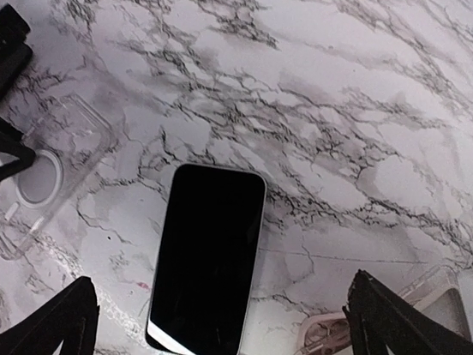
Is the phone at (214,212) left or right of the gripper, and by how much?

left 0.5 cm

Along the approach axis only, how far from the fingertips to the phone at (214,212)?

10.9 cm

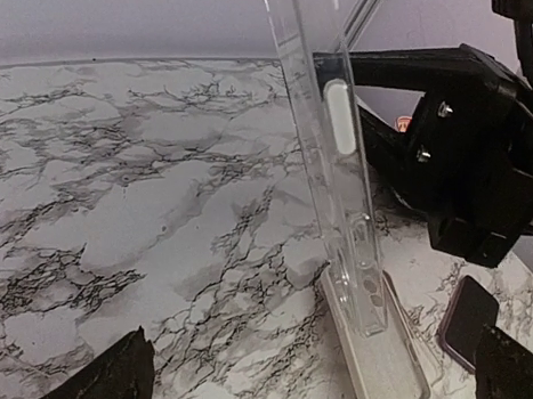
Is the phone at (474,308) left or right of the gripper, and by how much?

right 20.9 cm

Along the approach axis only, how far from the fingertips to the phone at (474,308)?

25.6 cm

